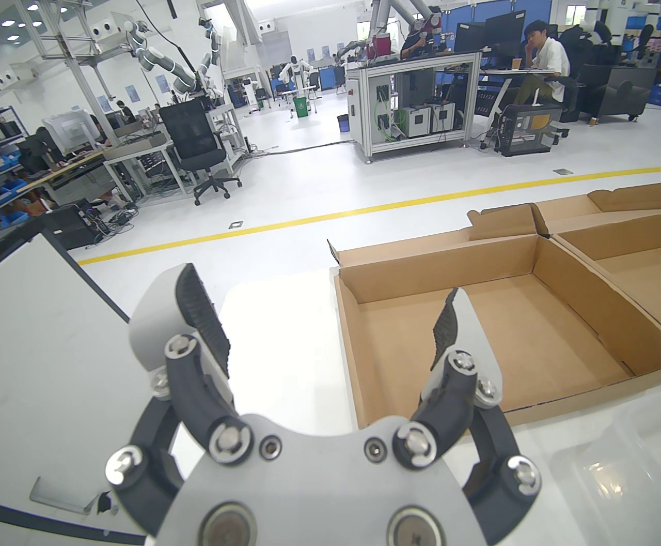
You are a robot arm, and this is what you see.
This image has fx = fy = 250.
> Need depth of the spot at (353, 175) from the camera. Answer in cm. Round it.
265
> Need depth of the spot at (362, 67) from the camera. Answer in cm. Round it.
230
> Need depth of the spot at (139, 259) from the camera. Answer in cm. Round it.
210
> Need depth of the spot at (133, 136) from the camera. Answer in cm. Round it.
307
